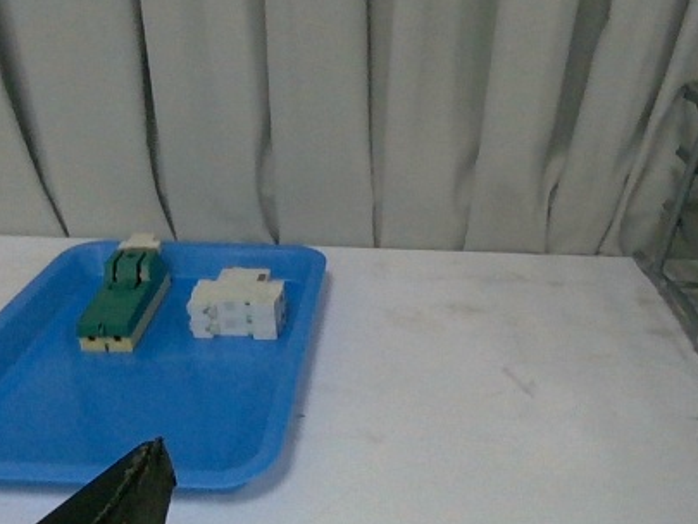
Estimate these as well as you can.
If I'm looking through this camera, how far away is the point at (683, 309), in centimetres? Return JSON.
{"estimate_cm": 62.1}
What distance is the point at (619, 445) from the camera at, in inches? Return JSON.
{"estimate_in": 18.7}
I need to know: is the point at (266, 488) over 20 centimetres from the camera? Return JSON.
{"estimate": true}
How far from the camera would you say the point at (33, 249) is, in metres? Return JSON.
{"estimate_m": 0.765}
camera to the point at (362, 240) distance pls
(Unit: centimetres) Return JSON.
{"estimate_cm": 74.9}
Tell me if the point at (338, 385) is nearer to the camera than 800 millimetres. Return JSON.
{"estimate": true}
